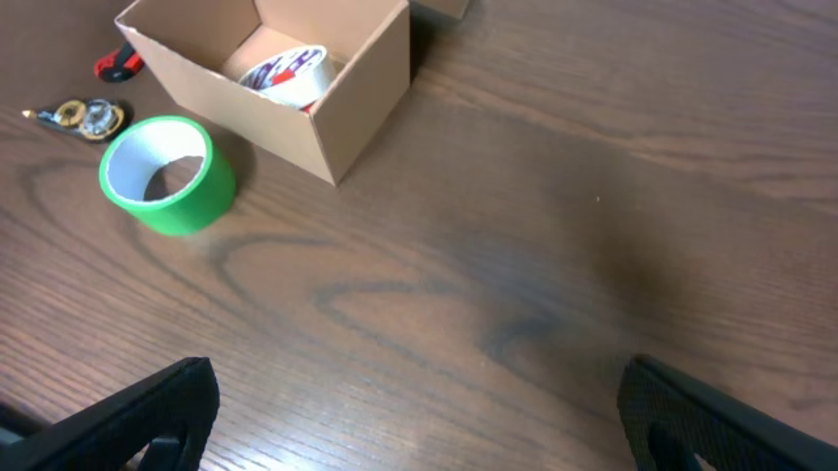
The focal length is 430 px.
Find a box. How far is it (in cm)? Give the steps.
Position in the image: (202, 39)
Edges: (168, 92), (403, 92)
Apparent span = 403 - 168 = 235 px
Real span ≈ 22.0 cm
Depth = focal length × real span / apparent span = 430 × 22.0 / 235 = 40.3 cm
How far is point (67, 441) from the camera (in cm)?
5.9
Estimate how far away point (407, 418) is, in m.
0.304
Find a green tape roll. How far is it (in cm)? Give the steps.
Position in the image: (164, 139)
Edges: (132, 127), (200, 228)
Apparent span = √((200 - 132)² + (228 - 127)²) = 122 px
Real span ≈ 9.9 cm
Depth = focal length × real span / apparent span = 430 × 9.9 / 122 = 34.9 cm
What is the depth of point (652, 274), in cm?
34.6
